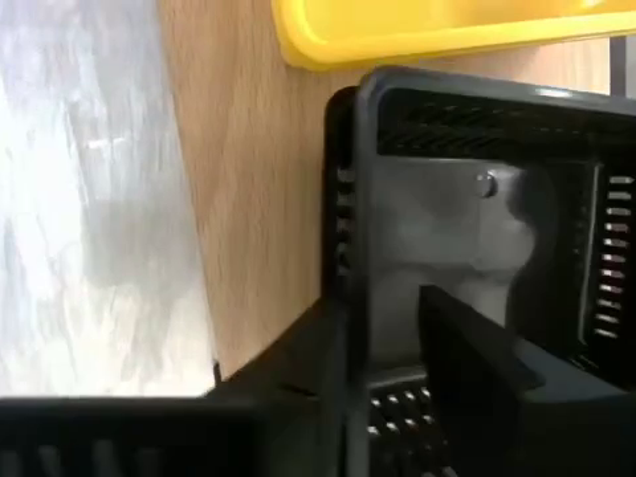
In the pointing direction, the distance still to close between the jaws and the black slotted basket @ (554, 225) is 9.2 centimetres.
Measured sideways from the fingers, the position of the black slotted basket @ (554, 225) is 8.2 centimetres to the right.
